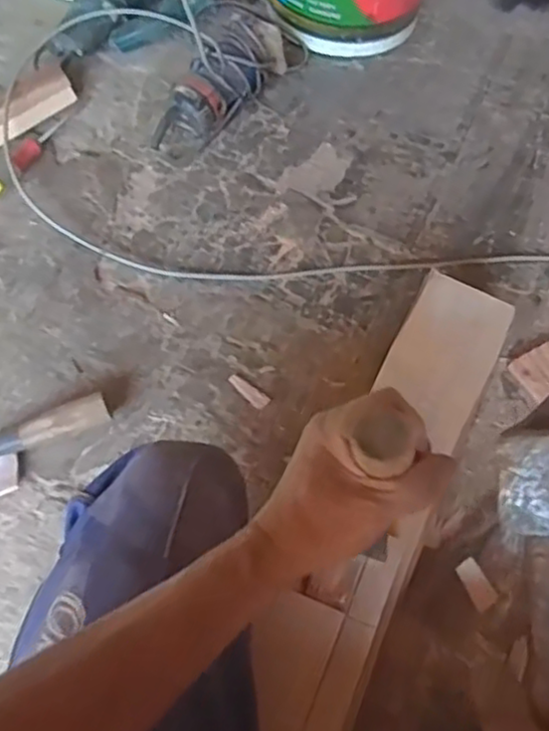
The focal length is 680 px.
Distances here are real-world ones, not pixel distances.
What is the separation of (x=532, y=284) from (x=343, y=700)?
584 millimetres

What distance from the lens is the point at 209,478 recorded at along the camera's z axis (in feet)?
1.83

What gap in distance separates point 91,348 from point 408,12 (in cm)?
73.3

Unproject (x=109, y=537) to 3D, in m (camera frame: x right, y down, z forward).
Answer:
(-0.118, 0.125, 0.524)

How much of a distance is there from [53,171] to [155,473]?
2.014 ft

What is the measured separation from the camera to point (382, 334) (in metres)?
0.87

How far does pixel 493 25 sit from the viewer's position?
1.16m

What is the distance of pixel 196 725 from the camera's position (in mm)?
479

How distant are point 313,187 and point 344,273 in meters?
0.16

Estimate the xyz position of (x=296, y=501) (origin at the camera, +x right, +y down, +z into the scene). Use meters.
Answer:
(0.015, 0.079, 0.405)

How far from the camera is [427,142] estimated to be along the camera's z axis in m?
1.02

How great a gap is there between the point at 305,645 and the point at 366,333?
0.40 metres

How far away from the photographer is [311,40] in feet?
3.63

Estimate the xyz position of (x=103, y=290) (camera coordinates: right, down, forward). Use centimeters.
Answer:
(-21.7, -10.0, 91.2)

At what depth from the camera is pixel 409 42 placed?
1143 mm

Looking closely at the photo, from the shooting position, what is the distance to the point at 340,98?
106.2 cm

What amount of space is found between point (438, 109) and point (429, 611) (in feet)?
2.48

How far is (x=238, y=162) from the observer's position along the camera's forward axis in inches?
40.16
